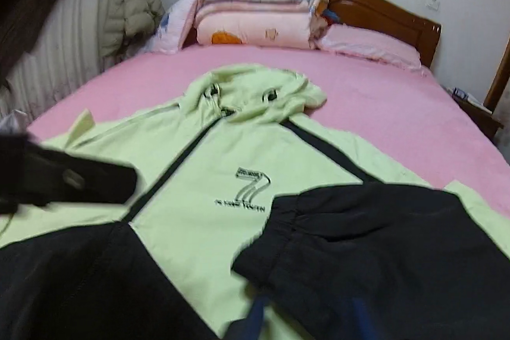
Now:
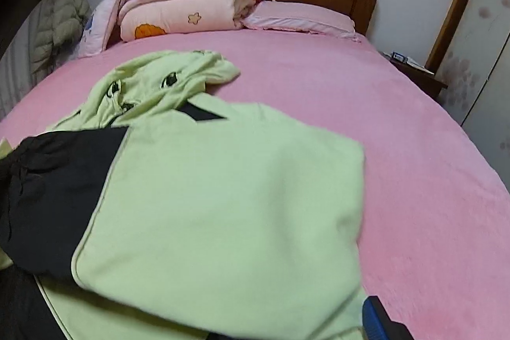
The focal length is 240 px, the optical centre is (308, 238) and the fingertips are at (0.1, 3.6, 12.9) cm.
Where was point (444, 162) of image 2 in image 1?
[494, 198]
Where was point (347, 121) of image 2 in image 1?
[419, 155]
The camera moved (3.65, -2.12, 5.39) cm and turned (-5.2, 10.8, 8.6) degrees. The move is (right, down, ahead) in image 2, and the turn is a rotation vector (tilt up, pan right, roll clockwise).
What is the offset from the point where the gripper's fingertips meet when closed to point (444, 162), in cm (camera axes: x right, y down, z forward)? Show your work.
Same point in image 1: (494, 198)
Lens distortion: too large to triangulate
Depth ≈ 27.3 cm
Right of the camera ≈ 18.1 cm
Down from the camera ≈ -10.2 cm
From the fingertips = (right, down, depth) - fingertips = (18.1, -10.2, 27.3) - (0.1, 3.6, 12.9) = (18.0, -13.8, 14.4) cm
Would closing now pinch that exact spot? no
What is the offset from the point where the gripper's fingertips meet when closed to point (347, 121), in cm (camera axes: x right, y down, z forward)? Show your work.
Same point in image 1: (419, 155)
Lens distortion: too large to triangulate
Depth ≈ 28.3 cm
Right of the camera ≈ 5.0 cm
Down from the camera ≈ -15.2 cm
From the fingertips = (right, down, depth) - fingertips = (5.0, -15.2, 28.3) - (0.1, 3.6, 12.9) = (4.9, -18.8, 15.4) cm
Would closing now pinch that exact spot? no
